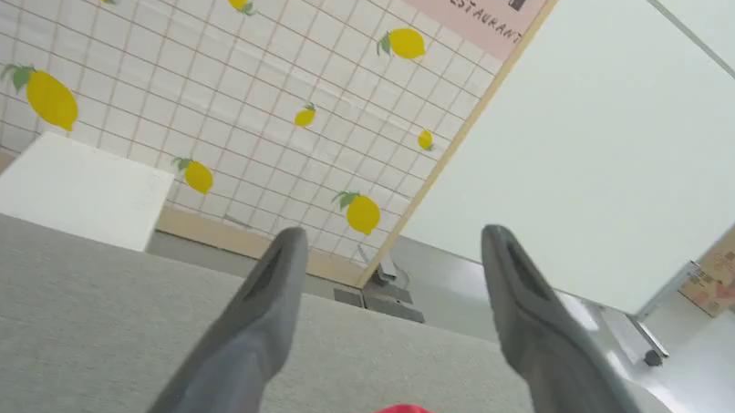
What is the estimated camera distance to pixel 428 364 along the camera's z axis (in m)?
0.44

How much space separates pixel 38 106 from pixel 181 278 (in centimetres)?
57.6

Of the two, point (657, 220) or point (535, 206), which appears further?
point (657, 220)

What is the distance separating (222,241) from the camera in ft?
3.10

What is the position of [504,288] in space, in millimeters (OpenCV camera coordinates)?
(32, 19, 106)

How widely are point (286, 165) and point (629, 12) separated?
82.9 centimetres

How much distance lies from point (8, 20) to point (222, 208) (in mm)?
446

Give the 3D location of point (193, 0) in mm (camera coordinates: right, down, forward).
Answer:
(-268, -317, 689)

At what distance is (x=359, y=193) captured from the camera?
93.1 centimetres

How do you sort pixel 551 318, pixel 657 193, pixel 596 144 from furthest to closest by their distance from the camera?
pixel 657 193, pixel 596 144, pixel 551 318

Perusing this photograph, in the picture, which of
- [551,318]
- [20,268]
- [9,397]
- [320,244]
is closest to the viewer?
[551,318]

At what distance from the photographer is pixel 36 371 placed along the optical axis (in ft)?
0.85

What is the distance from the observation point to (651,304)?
1.61 meters

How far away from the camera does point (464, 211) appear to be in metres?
1.23

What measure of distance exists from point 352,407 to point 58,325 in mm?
214

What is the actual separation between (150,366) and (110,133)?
621 mm

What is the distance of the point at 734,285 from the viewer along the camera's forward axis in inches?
92.13

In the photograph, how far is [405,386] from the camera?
40.1cm

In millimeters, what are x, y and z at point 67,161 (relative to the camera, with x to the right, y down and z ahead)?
(-499, -75, 742)

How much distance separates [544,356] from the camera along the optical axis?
0.09 m

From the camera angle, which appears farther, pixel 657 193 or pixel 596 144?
pixel 657 193

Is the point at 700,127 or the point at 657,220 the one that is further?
the point at 657,220

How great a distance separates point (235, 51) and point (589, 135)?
890 millimetres
